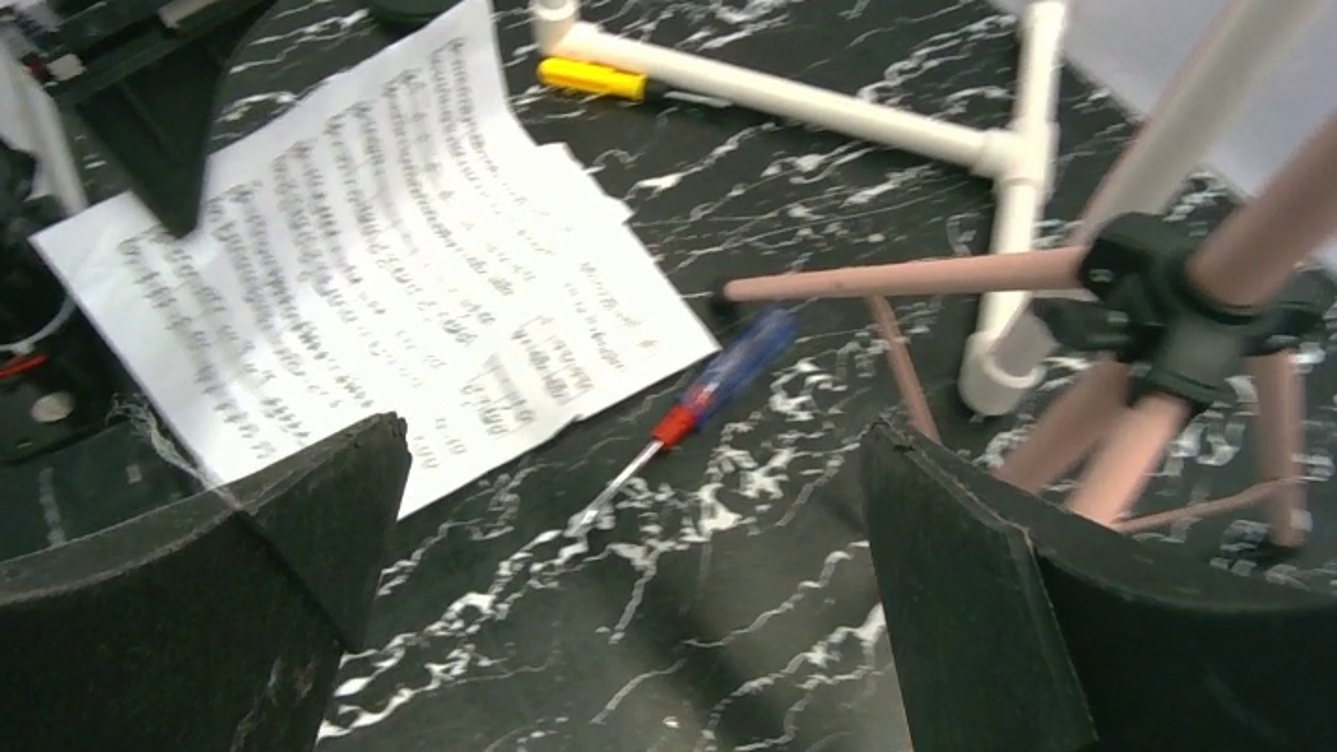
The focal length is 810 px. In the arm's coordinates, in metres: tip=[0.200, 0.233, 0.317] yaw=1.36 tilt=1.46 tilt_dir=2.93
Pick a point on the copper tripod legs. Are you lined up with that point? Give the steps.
Copper tripod legs: pixel (1165, 302)
Where the gripper would land if lowered vertically: (645, 713)
Gap right in the picture ≈ 0.139 m
Gap up in the picture ≈ 0.055 m
Picture right, in the arm's axes = (cos(yaw), sin(yaw)) = (cos(1.36), sin(1.36)) = (0.209, 0.978)
Picture up, in the arm's axes = (-sin(yaw), cos(yaw)) = (-0.978, 0.209)
Move = gap right * picture right + gap up * picture up = 0.139 * (0.209, 0.978) + 0.055 * (-0.978, 0.209) = (-0.025, 0.147) m
Goal = tip + move = (0.200, 0.233) + (-0.025, 0.147) = (0.175, 0.380) m
Distance to move = sqrt((-0.025)^2 + 0.147^2) = 0.149 m
Lined up (within 0.02 m)? 0.149 >= 0.02, so no
